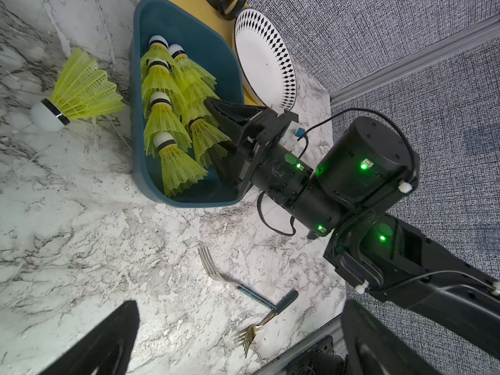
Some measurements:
Of the two upright gridlines in a rule-of-thirds overlay, which one, right or left, is more distant from the shuttlecocks @ (166,107)? Answer in JSON.

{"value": "right"}

Answer false or true: in the wrist camera view, the gripper is to the right of the shuttlecocks @ (166,107). Answer in JSON.

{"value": "true"}

